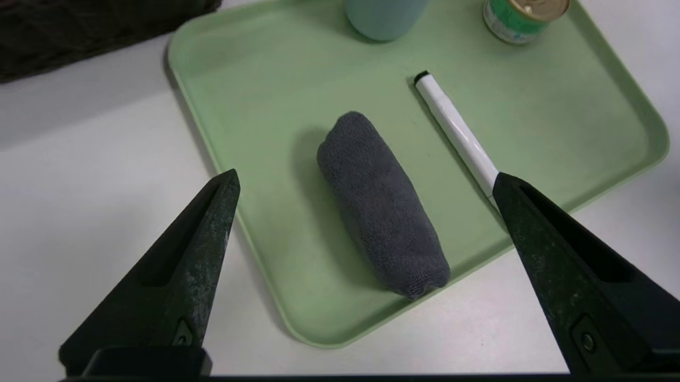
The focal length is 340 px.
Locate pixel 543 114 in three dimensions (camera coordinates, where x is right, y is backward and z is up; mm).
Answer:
(186, -310, 72)

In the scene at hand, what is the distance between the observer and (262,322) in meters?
0.229

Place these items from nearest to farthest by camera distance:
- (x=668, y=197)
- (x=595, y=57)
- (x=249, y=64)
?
1. (x=249, y=64)
2. (x=668, y=197)
3. (x=595, y=57)

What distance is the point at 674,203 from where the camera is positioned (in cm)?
30.8

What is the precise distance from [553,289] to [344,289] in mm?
169

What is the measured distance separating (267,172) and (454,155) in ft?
0.501

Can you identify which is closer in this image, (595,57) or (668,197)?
(668,197)

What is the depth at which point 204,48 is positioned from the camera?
273mm

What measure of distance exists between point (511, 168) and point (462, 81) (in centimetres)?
8.8

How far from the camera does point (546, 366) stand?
9.89 inches

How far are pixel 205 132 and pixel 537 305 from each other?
0.936 ft

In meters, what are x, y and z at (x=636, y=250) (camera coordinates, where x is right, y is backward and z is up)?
(0.253, -0.289, -0.049)

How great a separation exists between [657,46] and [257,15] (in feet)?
1.352

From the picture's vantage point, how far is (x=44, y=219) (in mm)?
224

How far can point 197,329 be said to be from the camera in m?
0.082

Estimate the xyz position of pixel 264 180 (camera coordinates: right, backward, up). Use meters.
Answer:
(-0.055, -0.253, 0.009)

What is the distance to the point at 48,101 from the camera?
0.245m

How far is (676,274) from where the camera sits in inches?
11.37

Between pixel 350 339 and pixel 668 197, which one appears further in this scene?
pixel 668 197

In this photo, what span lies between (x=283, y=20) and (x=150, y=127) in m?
0.141

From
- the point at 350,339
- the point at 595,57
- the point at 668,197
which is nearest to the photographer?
the point at 350,339

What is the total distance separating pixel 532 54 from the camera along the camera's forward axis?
327mm

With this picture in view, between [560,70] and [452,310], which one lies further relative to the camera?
[560,70]
